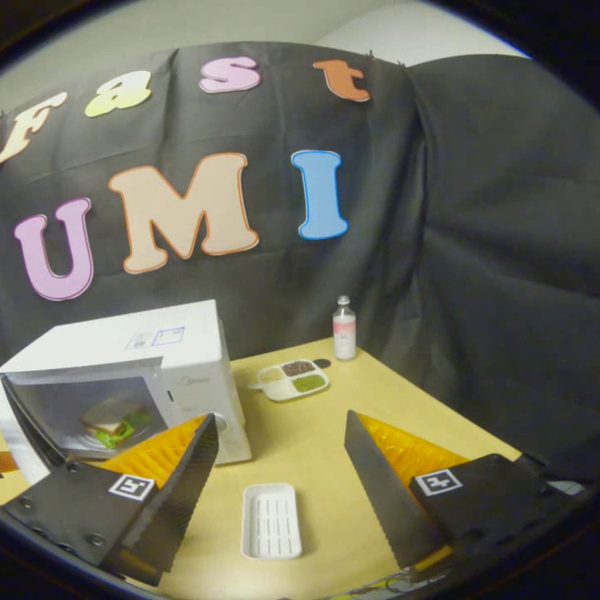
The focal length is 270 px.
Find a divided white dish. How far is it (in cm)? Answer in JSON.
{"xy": [292, 379], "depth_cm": 61.9}
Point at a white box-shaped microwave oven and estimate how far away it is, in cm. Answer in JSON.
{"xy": [137, 367], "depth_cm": 30.2}
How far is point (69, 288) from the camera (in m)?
0.567
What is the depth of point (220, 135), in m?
0.553
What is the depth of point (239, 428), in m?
0.343
